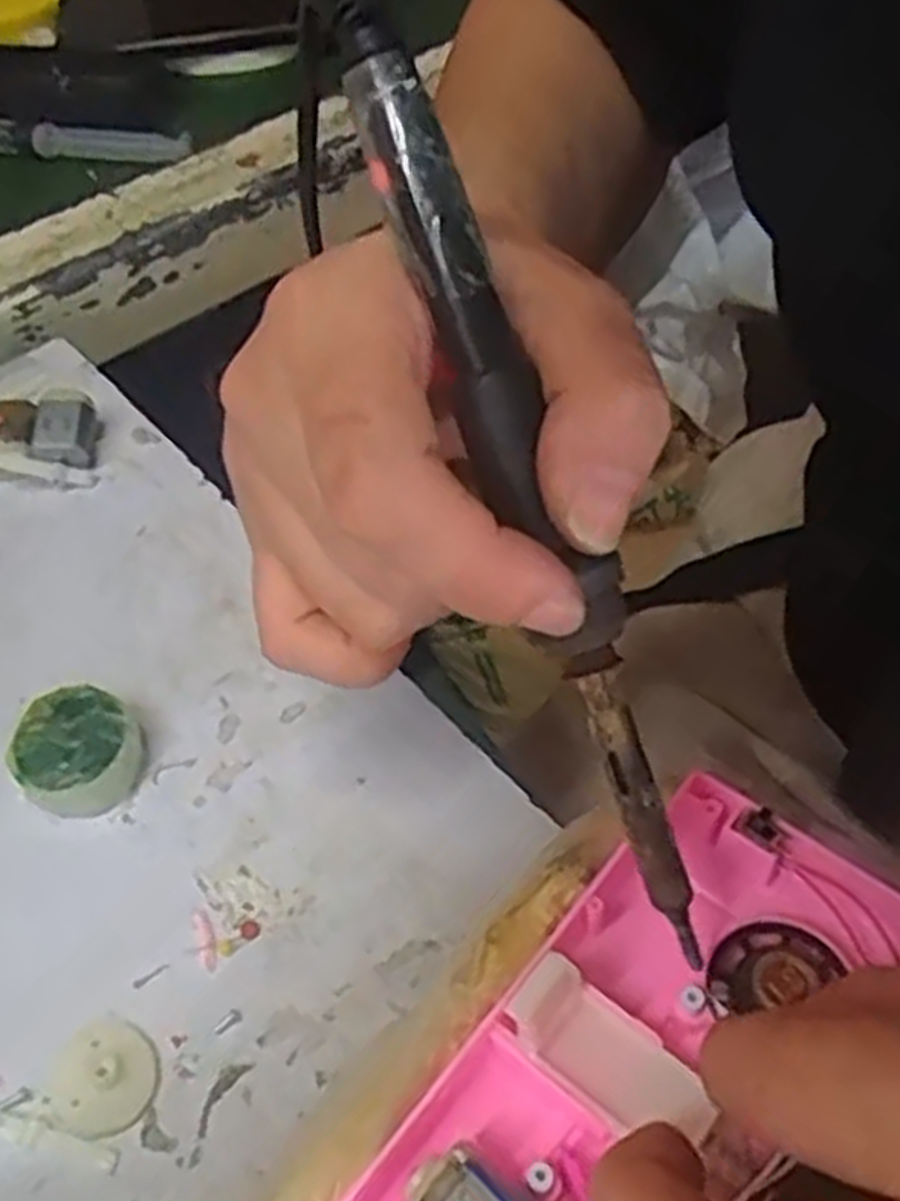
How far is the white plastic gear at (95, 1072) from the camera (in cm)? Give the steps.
Edge pixels: (103, 1019), (103, 1139)
Real size ≈ 2.7 cm
Size in the image = 1139 - 1019 = 120 px
Focal length ≈ 1100 px
Depth = focal length × real size / size in the image = 1100 × 2.7 / 120 = 24.8 cm
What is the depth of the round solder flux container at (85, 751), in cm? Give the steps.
Edge pixels: (6, 753), (147, 753)
Real size ≈ 3.8 cm
Size in the image = 147 - 6 = 141 px
Depth = focal length × real size / size in the image = 1100 × 3.8 / 141 = 29.6 cm
